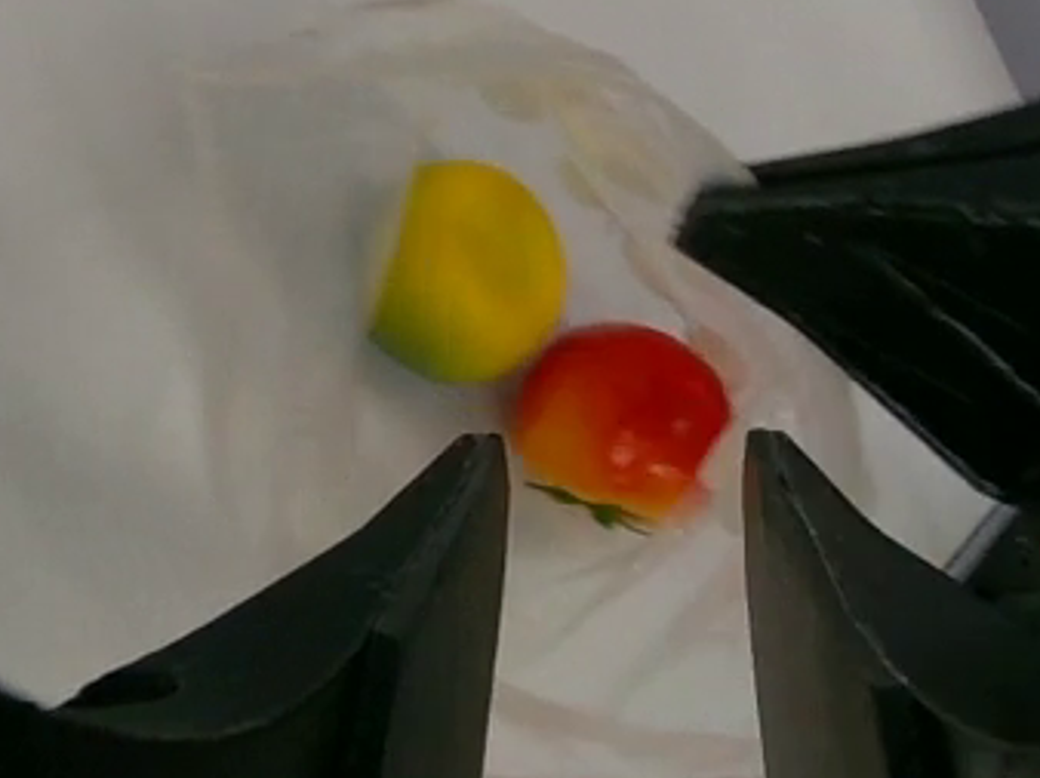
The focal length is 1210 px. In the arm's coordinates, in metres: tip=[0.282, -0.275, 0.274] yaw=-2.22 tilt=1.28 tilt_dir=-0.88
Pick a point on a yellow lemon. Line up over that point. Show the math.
Yellow lemon: pixel (469, 269)
Going straight down, the gripper lands at: (81, 603)
Offset right in the image ≈ 0.089 m
Offset up in the image ≈ 0.105 m
Image right, in the arm's axes = (cos(yaw), sin(yaw)) = (cos(-2.22), sin(-2.22)) = (-0.605, -0.797)
Image up, in the arm's axes = (-sin(yaw), cos(yaw)) = (0.797, -0.605)
Move = offset right × image right + offset up × image up = 0.089 × (-0.605, -0.797) + 0.105 × (0.797, -0.605) = (0.030, -0.134) m
Goal = tip + move = (0.282, -0.275) + (0.030, -0.134) = (0.312, -0.409) m
Length of the move = √(0.030² + (-0.134)²) = 0.137 m
Lined up already (within 0.02 m)? 0.137 ≥ 0.02, so no
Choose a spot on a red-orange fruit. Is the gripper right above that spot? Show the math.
Red-orange fruit: pixel (620, 416)
Going straight down, the gripper lands at: (81, 603)
Offset right in the image ≈ 0.149 m
Offset up in the image ≈ 0.065 m
Image right, in the arm's axes = (cos(yaw), sin(yaw)) = (cos(-2.22), sin(-2.22)) = (-0.605, -0.797)
Image up, in the arm's axes = (-sin(yaw), cos(yaw)) = (0.797, -0.605)
Move = offset right × image right + offset up × image up = 0.149 × (-0.605, -0.797) + 0.065 × (0.797, -0.605) = (-0.038, -0.158) m
Goal = tip + move = (0.282, -0.275) + (-0.038, -0.158) = (0.244, -0.433) m
Length of the move = √((-0.038)² + (-0.158)²) = 0.163 m
Lined up (within 0.02 m)? 0.163 ≥ 0.02, so no
